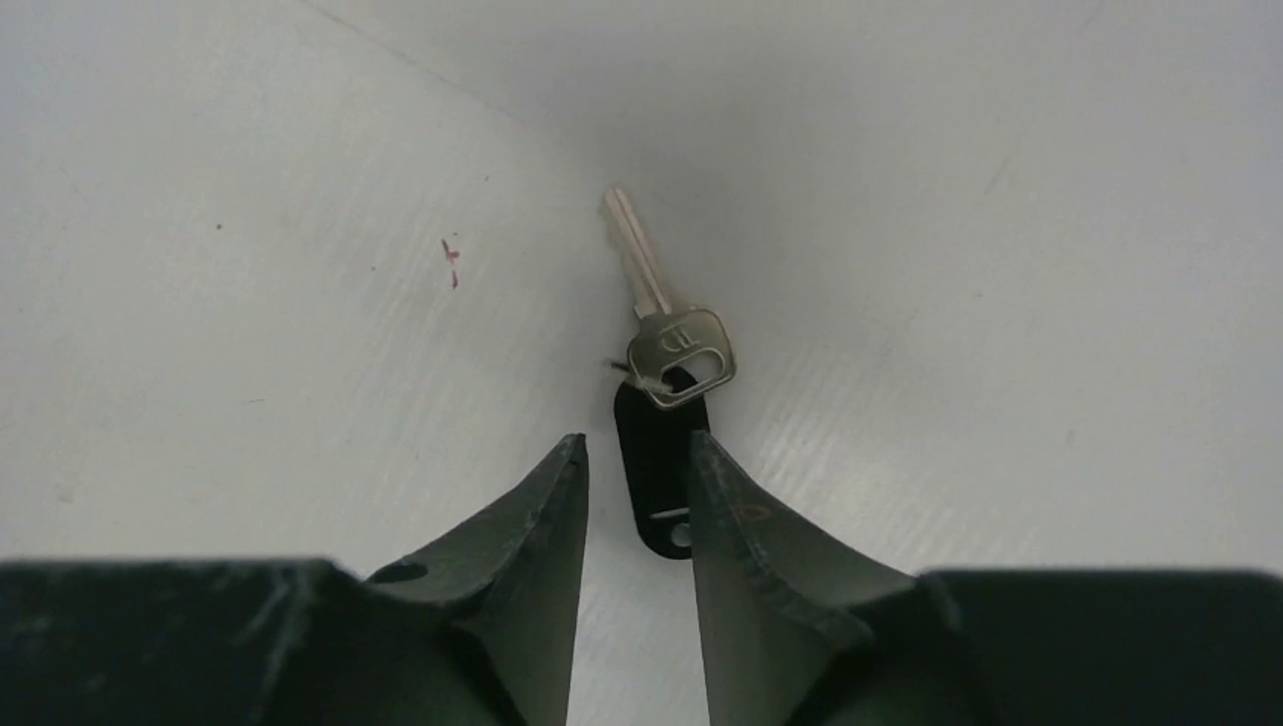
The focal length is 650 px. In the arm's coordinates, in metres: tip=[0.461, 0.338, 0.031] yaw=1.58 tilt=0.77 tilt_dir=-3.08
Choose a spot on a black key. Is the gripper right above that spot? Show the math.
Black key: at (655, 462)
Going straight down, the gripper lands at: (638, 441)
Error right in the picture ≈ 0.004 m
Error up in the picture ≈ -0.005 m
Picture right, in the arm's axes = (cos(yaw), sin(yaw)) = (cos(1.58), sin(1.58)) = (-0.009, 1.000)
Picture up, in the arm's axes = (-sin(yaw), cos(yaw)) = (-1.000, -0.009)
Move = error right × picture right + error up × picture up = 0.004 × (-0.009, 1.000) + (-0.005) × (-1.000, -0.009) = (0.005, 0.004) m
New position = tip + move = (0.461, 0.338) + (0.005, 0.004) = (0.466, 0.342) m
Distance to move = √(0.005² + 0.004²) = 0.006 m
Lined up (within 0.02 m)? 0.006 < 0.02, so yes
